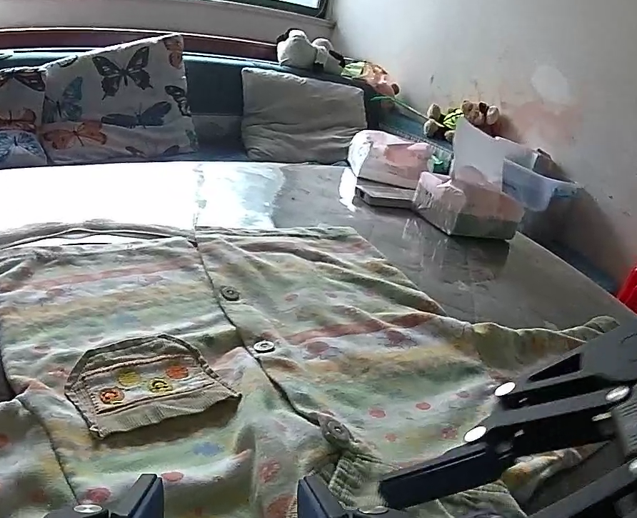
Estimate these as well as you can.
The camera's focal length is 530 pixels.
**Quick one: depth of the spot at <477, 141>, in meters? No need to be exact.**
Approximately 0.68 m

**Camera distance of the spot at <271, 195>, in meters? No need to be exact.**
Approximately 0.62 m

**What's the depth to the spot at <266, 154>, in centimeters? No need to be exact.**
Approximately 211 cm

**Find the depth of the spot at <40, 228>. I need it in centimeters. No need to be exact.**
Approximately 43 cm

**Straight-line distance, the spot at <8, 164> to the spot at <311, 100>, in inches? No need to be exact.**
Approximately 50 in

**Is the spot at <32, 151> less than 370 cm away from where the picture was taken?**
Yes

